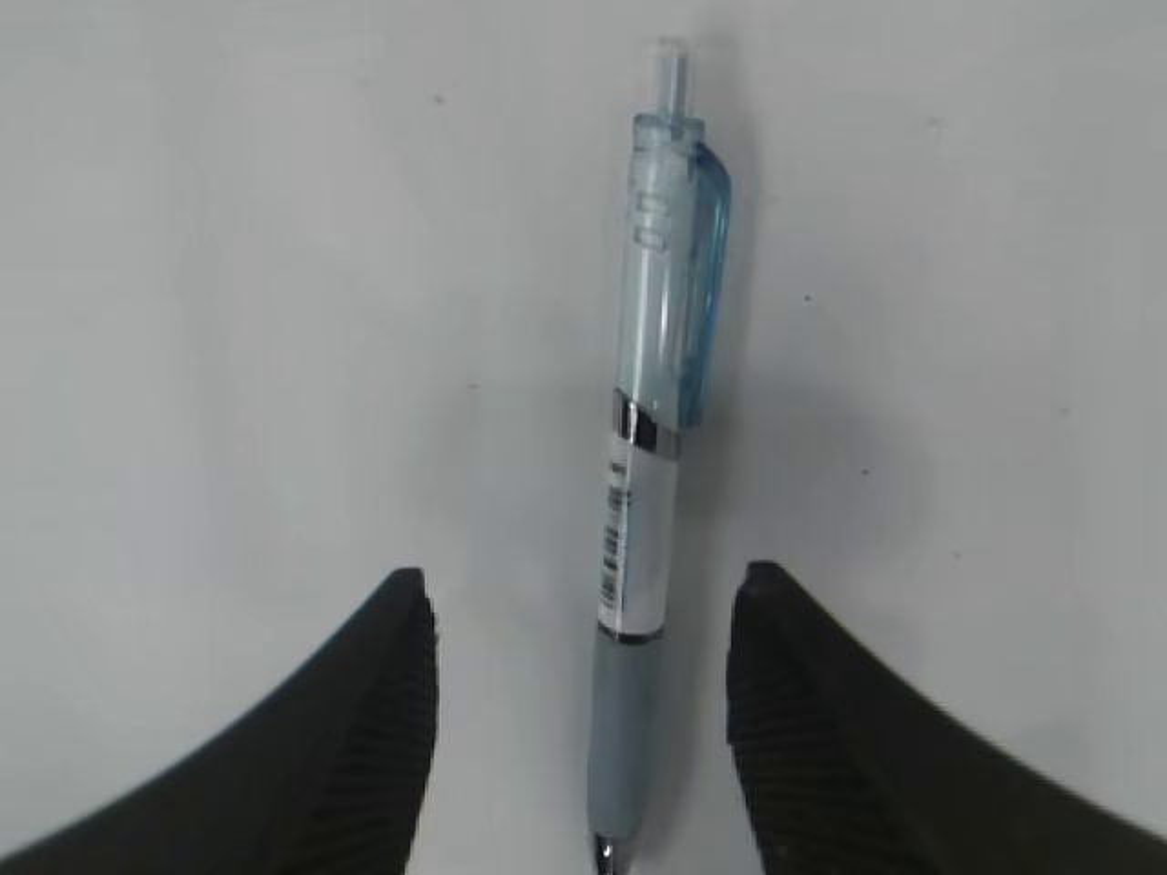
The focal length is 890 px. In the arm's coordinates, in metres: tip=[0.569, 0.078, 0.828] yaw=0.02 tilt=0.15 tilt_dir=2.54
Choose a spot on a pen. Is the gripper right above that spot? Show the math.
Pen: at (679, 183)
Going straight down, the gripper lands at: (595, 498)
Error right in the image: about 0.011 m
Error up in the image: about 0.051 m
Image right, in the arm's axes = (cos(yaw), sin(yaw)) = (cos(0.02), sin(0.02)) = (1.000, 0.020)
Image up, in the arm's axes = (-sin(yaw), cos(yaw)) = (-0.020, 1.000)
Move = error right * image right + error up * image up = 0.011 * (1.000, 0.020) + 0.051 * (-0.020, 1.000) = (0.010, 0.051) m
New position = tip + move = (0.569, 0.078) + (0.010, 0.051) = (0.579, 0.129) m
Length of the move = sqrt(0.010^2 + 0.051^2) = 0.052 m
Lined up (within 0.02 m)? 0.052 >= 0.02, so no
